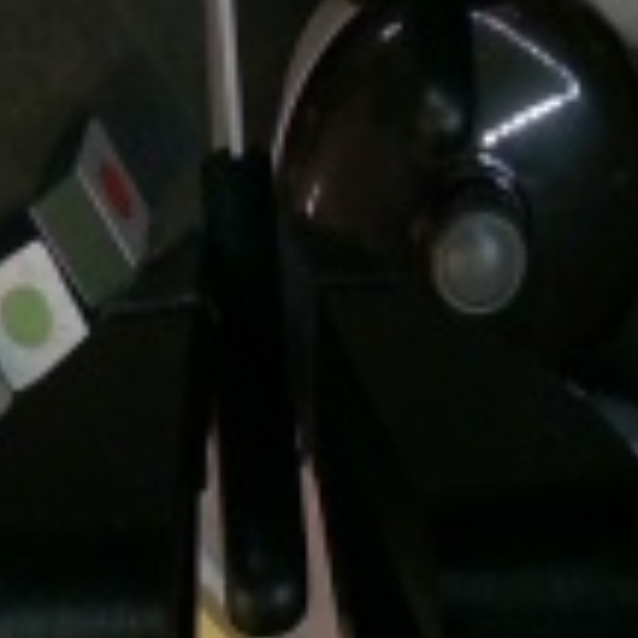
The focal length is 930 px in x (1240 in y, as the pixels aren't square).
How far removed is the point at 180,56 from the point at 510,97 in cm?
12.4

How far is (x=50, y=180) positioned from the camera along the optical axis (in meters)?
0.322

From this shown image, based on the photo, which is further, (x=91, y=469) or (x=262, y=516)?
(x=262, y=516)

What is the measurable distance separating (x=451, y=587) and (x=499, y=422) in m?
0.015

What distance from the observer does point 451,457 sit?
0.084 metres

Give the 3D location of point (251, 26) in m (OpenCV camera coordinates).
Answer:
(-0.024, -0.079, 0.328)

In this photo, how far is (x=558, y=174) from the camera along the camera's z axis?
0.279 m

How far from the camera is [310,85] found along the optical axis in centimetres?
27.5

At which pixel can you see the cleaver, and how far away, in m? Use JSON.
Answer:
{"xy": [256, 416], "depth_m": 0.124}

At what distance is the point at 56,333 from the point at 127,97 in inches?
2.86

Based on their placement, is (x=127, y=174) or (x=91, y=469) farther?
(x=127, y=174)

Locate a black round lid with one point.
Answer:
[422, 138]

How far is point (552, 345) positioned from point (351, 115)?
8.8 centimetres

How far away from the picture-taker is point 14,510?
7.7cm

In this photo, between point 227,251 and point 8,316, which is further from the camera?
point 8,316

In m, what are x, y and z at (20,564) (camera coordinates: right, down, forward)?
(-0.023, 0.014, 0.073)

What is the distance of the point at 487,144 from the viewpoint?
0.274 m

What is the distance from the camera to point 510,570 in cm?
7.7

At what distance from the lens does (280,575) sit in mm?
119
